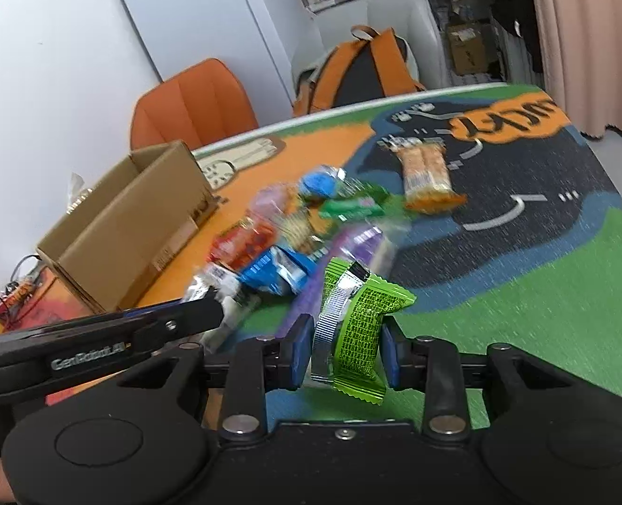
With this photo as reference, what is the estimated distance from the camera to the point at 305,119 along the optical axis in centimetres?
58.2

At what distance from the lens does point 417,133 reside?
0.395 meters

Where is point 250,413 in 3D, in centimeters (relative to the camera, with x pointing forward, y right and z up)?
(6.3, -1.2, -3.1)

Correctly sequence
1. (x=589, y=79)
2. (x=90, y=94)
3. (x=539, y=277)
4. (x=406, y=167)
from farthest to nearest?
(x=589, y=79), (x=90, y=94), (x=406, y=167), (x=539, y=277)

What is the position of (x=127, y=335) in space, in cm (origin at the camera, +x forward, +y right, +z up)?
(12.8, -7.6, -3.4)

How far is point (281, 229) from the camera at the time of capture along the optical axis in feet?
0.976

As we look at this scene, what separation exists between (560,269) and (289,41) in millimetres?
1233

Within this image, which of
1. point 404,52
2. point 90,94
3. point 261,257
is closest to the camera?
point 261,257

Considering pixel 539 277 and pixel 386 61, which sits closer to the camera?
pixel 539 277

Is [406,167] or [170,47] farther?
[170,47]

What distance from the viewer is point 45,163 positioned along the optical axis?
0.832 meters

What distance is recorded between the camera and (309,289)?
231 millimetres

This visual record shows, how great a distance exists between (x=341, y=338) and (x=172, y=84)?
1326 mm

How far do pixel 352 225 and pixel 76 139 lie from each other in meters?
1.101

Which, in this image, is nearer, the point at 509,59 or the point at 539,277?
the point at 539,277

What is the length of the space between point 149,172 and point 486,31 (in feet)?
9.565

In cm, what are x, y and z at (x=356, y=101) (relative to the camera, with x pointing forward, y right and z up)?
(75.7, 10.0, 34.7)

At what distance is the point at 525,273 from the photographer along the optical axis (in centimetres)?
20.3

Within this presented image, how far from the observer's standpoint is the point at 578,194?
227 millimetres

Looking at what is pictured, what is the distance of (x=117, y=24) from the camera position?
1.015 metres

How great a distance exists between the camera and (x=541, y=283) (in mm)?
191

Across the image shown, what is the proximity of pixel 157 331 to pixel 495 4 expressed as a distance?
1.922 meters

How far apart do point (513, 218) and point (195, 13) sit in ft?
4.167
